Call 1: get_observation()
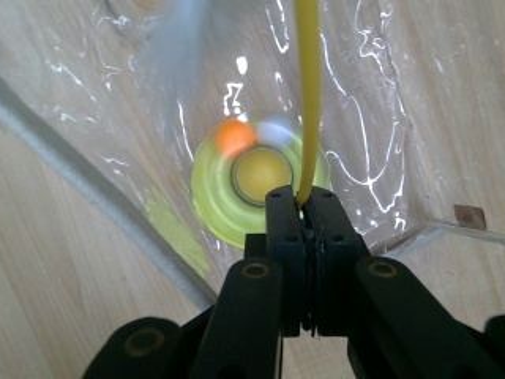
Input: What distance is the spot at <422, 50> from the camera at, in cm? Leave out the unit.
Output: 28.1
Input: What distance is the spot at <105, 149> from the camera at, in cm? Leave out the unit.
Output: 26.6
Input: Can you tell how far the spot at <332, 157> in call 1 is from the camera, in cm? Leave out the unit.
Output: 28.1
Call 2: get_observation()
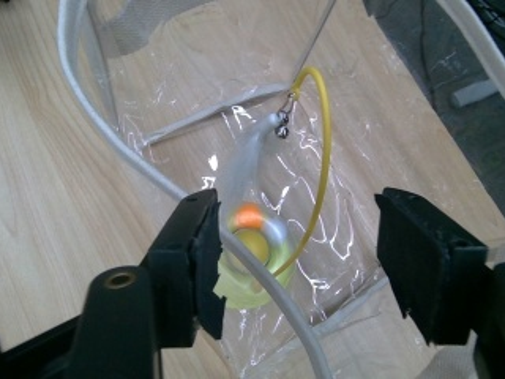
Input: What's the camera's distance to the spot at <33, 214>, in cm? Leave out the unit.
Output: 30.5
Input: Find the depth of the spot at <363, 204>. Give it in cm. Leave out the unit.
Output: 37.3
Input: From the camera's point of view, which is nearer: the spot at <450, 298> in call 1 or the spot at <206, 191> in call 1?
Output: spot at <206, 191> in call 1
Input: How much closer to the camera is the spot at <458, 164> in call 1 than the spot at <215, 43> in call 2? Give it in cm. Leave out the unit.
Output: 10.0
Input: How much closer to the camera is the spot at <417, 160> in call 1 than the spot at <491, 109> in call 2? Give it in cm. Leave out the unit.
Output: 111.9
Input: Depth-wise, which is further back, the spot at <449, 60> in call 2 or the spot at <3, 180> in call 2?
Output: spot at <449, 60> in call 2
